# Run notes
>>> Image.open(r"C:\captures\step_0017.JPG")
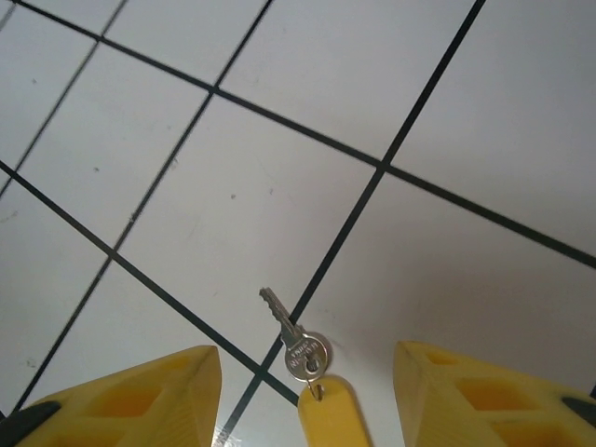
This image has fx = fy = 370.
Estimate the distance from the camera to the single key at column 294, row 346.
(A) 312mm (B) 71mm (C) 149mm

(C) 149mm

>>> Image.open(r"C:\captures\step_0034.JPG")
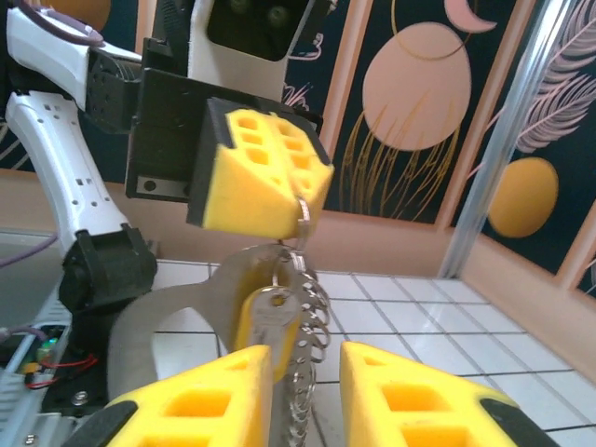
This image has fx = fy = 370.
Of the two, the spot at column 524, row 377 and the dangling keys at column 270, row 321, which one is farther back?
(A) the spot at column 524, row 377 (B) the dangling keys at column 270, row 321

(A) the spot at column 524, row 377

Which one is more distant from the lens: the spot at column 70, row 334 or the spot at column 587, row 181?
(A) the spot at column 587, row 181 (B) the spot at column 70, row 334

(A) the spot at column 587, row 181

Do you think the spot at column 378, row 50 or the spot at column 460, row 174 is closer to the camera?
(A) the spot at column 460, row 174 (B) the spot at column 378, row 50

(B) the spot at column 378, row 50

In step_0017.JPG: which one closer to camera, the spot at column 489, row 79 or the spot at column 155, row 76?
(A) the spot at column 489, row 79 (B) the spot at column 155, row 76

(A) the spot at column 489, row 79

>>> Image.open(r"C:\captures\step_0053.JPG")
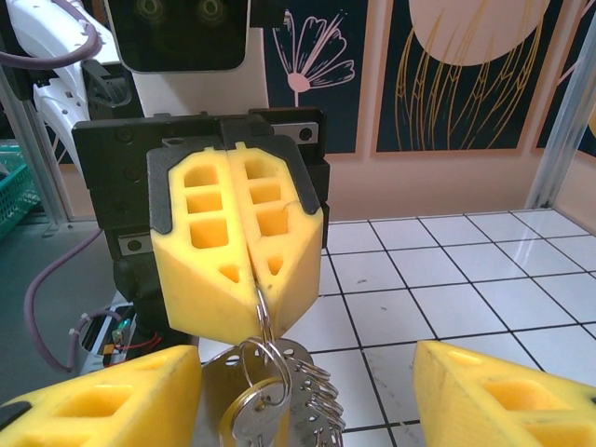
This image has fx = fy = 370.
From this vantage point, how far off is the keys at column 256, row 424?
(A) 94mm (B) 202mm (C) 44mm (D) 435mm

(A) 94mm

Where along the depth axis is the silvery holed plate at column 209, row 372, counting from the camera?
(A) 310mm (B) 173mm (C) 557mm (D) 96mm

(D) 96mm

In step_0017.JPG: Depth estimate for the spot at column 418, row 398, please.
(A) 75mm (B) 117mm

(A) 75mm

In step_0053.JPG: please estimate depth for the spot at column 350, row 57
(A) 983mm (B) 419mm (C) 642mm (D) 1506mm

(C) 642mm

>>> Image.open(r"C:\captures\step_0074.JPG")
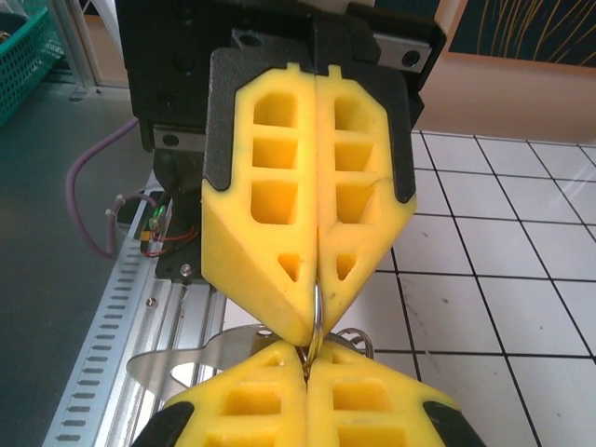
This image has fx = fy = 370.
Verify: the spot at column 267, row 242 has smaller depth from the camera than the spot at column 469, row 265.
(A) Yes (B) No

(A) Yes

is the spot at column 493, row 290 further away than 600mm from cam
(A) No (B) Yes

(A) No

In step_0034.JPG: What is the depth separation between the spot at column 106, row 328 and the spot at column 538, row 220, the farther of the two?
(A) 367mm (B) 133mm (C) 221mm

(A) 367mm

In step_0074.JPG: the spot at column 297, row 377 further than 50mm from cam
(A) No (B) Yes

(B) Yes

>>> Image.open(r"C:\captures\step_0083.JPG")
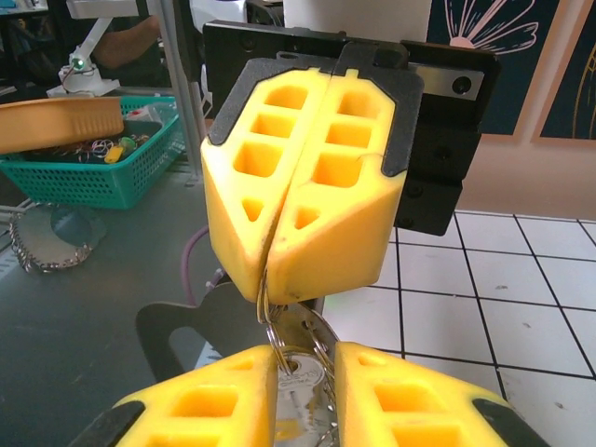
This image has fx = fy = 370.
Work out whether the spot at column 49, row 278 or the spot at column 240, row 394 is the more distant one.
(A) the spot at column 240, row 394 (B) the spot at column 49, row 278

(B) the spot at column 49, row 278

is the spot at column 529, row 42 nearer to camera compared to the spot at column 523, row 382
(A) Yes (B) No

(B) No

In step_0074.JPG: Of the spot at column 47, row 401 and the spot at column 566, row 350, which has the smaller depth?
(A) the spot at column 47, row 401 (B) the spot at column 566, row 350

(A) the spot at column 47, row 401

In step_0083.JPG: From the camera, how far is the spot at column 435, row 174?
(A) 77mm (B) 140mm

(B) 140mm

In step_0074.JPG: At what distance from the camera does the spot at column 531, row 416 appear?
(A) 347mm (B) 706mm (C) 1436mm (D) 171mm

(A) 347mm

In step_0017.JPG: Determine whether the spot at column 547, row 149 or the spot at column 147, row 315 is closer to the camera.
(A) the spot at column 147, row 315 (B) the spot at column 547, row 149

(B) the spot at column 547, row 149

